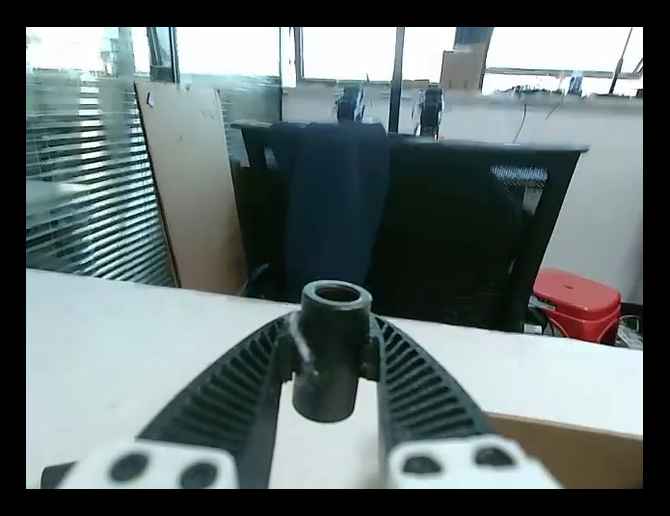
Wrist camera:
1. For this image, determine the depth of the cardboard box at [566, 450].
277 mm
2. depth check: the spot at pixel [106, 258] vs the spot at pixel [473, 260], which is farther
The spot at pixel [106, 258]
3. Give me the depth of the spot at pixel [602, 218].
2121 mm
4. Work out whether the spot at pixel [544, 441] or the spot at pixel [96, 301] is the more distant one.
The spot at pixel [96, 301]
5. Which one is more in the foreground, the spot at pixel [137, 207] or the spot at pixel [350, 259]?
The spot at pixel [350, 259]
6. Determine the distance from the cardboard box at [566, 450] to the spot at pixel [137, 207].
1152 mm
